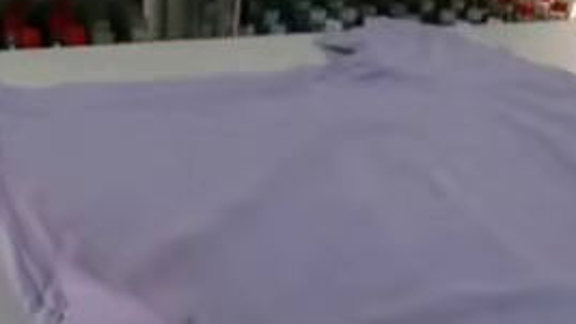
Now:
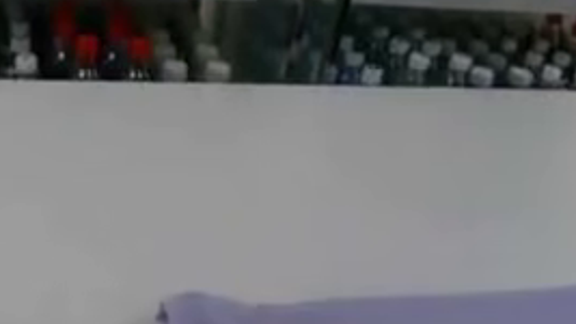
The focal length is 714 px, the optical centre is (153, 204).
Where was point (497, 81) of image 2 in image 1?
hidden
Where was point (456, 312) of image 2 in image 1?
[199, 177]
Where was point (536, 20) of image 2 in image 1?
out of view
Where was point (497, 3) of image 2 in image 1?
out of view
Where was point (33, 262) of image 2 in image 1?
out of view
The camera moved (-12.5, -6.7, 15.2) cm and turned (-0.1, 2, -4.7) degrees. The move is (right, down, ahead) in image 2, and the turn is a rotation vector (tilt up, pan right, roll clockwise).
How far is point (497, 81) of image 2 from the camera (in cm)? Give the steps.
Match in image 1: hidden, so can't triangulate
Estimated depth ≈ 126.4 cm
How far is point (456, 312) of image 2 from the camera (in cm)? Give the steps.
Match in image 1: (199, 177)
Lens distortion: small
Without the rotation = (199, 177) rotated by (0.1, -2, 4.7) degrees = (176, 179)
Parallax in x = 176 − 456 = -280 px
Pixels from centre = 176 − 153 = 23 px
Depth = (focal length × move right − pixels from centre × move ahead) / parallax = (714 × (-12.5) − 23 × 15.2) / (-280) = (-8925 − 349.6) / (-280) = -9274.6 / (-280) = 33.1 cm
